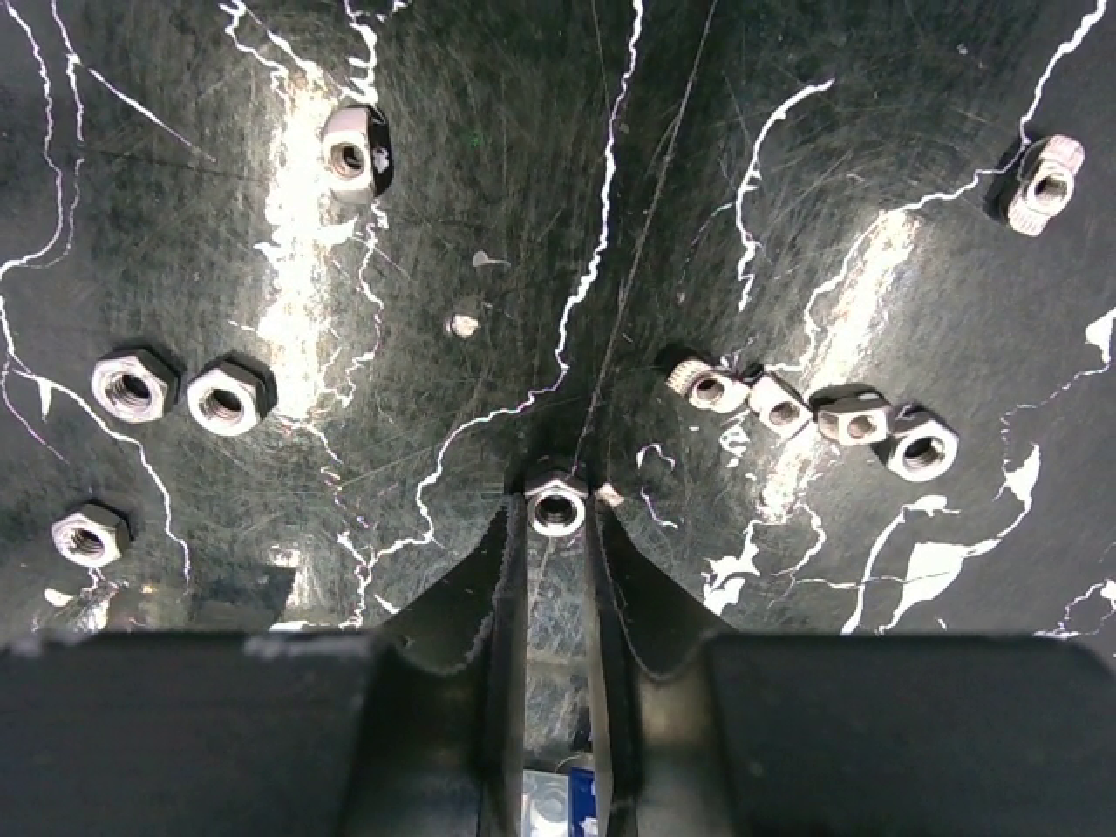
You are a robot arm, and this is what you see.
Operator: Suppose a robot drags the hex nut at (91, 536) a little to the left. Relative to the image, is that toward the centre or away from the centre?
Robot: away from the centre
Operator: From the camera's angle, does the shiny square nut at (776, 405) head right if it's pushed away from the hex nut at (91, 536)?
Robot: yes
